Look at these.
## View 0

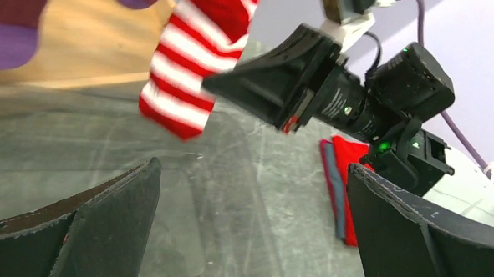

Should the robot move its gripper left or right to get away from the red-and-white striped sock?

right

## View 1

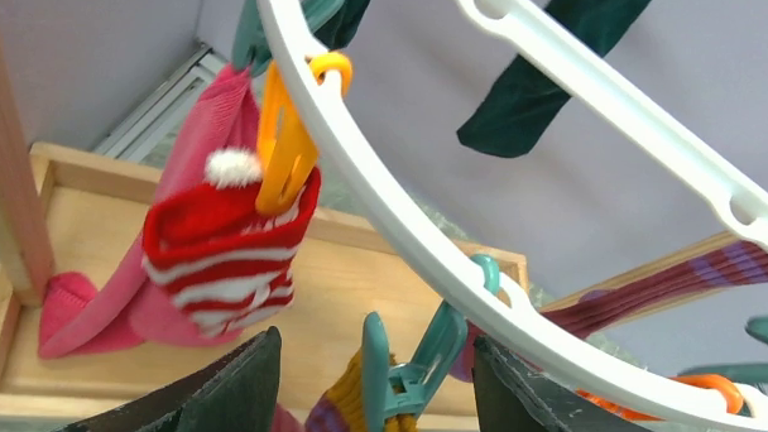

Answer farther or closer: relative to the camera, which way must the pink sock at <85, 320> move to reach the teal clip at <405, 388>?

closer

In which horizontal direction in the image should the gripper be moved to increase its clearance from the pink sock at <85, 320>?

right

